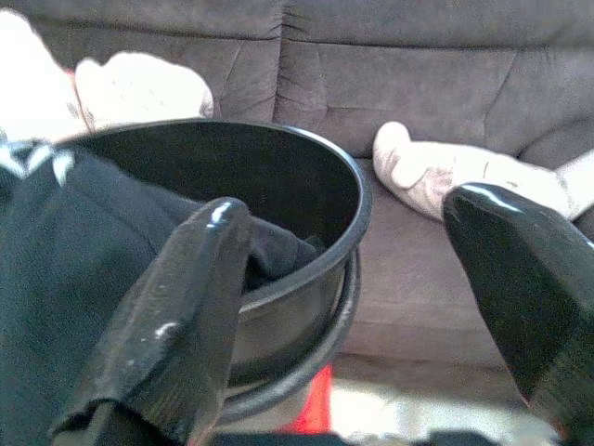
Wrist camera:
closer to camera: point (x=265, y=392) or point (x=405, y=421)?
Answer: point (x=265, y=392)
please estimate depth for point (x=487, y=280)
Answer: 8.3 cm
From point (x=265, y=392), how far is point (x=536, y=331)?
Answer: 18.4 cm
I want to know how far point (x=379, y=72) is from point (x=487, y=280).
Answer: 98.5 cm
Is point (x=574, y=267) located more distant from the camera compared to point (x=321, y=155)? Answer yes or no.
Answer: no
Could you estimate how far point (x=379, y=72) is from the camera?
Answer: 96.9 cm
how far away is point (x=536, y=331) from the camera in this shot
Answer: 6.7 cm
